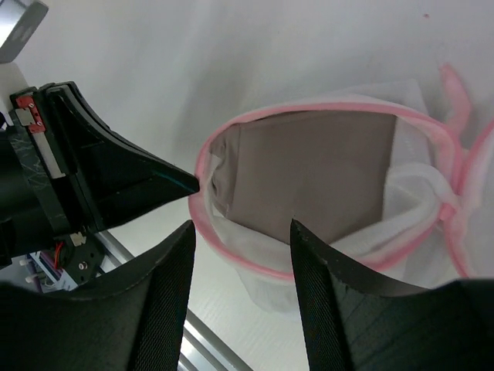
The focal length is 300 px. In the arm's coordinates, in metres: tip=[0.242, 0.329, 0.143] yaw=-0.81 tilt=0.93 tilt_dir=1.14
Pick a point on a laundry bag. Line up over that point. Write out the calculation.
Laundry bag: at (353, 162)
Spot straight below the gripper: (298, 209)
Offset right in the picture ≈ 0.041 m
Offset up in the picture ≈ 0.036 m
Picture right, in the arm's axes = (cos(yaw), sin(yaw)) = (cos(-0.81), sin(-0.81)) = (0.689, -0.724)
Picture up, in the arm's axes = (-sin(yaw), cos(yaw)) = (0.724, 0.689)
Move = offset right × picture right + offset up × picture up = 0.041 × (0.689, -0.724) + 0.036 × (0.724, 0.689) = (0.054, -0.005) m
Goal = tip + move = (0.242, 0.329) + (0.054, -0.005) = (0.296, 0.324) m
Distance to move = √(0.054² + (-0.005)²) = 0.054 m
Already lined up (within 0.02 m)? 0.054 ≥ 0.02, so no
